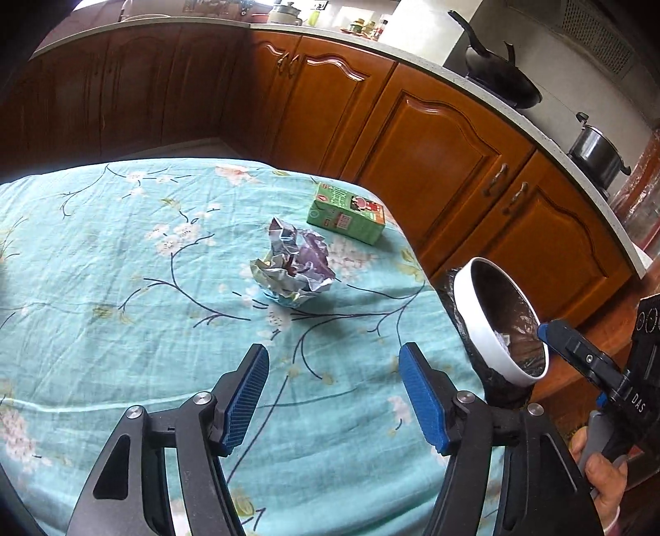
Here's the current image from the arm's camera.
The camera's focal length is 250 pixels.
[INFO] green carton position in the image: [347, 215]
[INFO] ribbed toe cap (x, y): No ribbed toe cap in view
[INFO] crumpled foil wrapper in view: True
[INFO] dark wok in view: True
